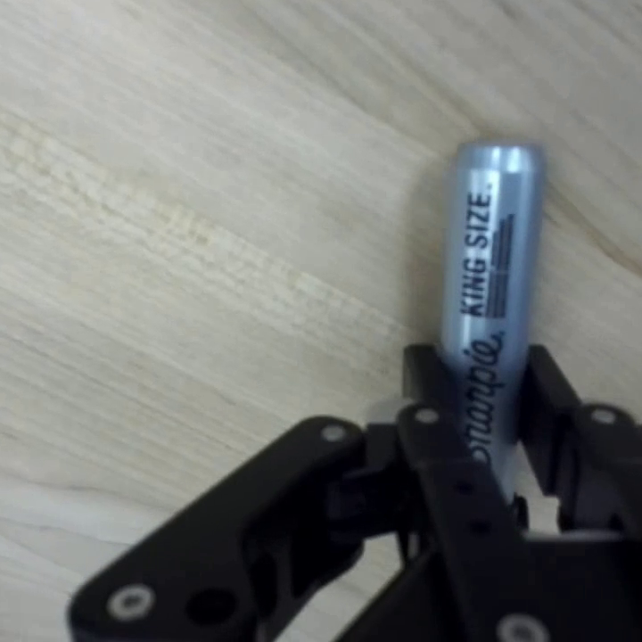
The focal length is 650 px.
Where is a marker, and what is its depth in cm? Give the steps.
Location: (501, 168)
Edge pixels: (442, 314), (529, 321)
Apparent size = √((529 - 442)² + (321 - 314)²) = 87 px
Real size ≈ 2.0 cm
Distance from the camera = focal length × real size / apparent size = 650 × 2.0 / 87 = 14.9 cm
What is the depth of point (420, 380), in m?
0.148
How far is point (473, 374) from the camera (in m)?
0.155
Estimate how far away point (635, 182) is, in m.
0.161
